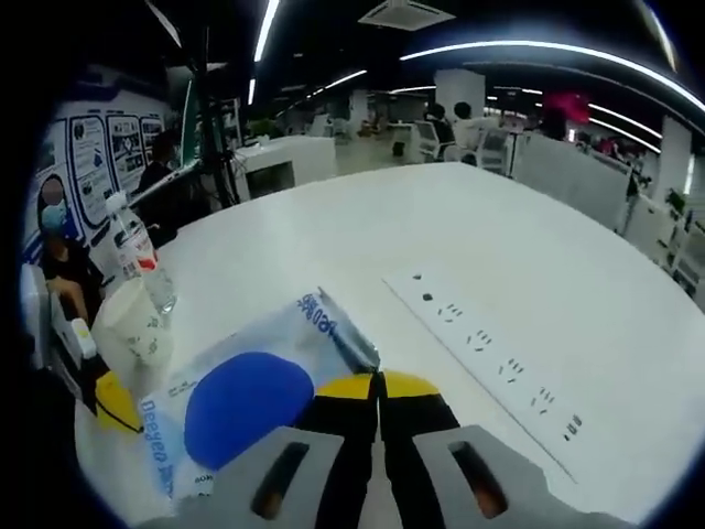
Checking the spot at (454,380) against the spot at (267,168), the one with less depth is the spot at (454,380).
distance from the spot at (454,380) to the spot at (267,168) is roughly 2076 mm
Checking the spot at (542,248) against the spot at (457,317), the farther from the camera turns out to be the spot at (542,248).
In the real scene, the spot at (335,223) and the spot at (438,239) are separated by 174 mm, point to point.
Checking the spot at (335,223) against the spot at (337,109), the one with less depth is the spot at (335,223).
